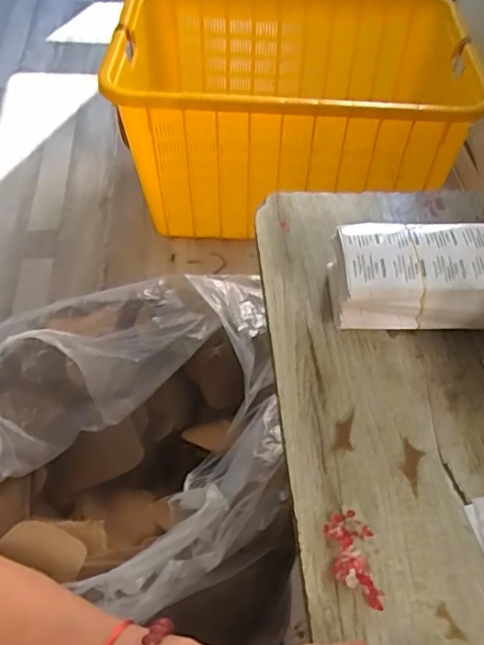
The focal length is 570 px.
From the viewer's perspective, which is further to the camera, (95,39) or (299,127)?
(95,39)

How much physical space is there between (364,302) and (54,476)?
0.491 metres

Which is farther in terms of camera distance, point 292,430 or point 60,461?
point 60,461

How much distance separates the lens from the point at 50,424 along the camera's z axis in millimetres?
769

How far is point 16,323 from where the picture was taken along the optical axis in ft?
2.480

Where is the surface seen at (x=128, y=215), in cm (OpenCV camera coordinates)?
(-29.2, -27.5, 150.3)

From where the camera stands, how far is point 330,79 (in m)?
1.600

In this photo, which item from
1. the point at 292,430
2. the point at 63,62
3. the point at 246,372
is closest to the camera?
the point at 292,430

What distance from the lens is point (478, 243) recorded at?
1.642 feet

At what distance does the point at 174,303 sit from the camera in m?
0.819

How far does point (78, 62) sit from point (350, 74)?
3.780 ft

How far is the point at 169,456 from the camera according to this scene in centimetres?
81.4

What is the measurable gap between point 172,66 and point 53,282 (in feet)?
1.984

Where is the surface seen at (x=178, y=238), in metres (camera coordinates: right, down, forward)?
(-0.155, -0.207, 1.430)

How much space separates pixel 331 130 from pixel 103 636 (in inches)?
41.22

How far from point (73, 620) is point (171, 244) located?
1.199 meters

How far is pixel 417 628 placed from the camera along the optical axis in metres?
0.374

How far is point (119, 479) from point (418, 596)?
51.3cm

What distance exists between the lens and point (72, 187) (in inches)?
64.01

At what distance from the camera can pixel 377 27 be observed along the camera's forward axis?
1.512m

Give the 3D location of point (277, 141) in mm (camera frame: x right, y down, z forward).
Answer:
(75, -368, 1176)

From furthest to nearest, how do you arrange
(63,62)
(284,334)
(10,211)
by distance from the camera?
(63,62), (10,211), (284,334)

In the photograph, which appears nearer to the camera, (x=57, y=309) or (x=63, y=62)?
(x=57, y=309)
